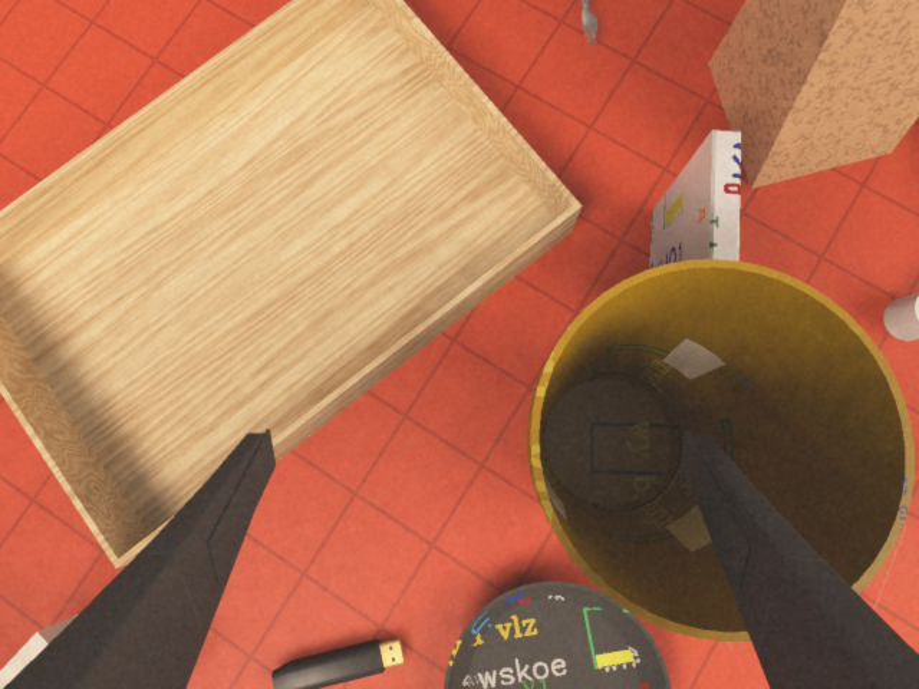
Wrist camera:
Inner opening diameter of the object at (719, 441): 65 millimeters
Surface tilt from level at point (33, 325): 0°
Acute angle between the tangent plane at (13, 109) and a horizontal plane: 0°
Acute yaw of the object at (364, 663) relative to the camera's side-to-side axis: 14°
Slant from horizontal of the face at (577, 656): 0°
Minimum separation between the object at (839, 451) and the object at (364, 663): 72 millimeters
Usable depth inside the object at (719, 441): 103 millimeters
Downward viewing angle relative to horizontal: 81°
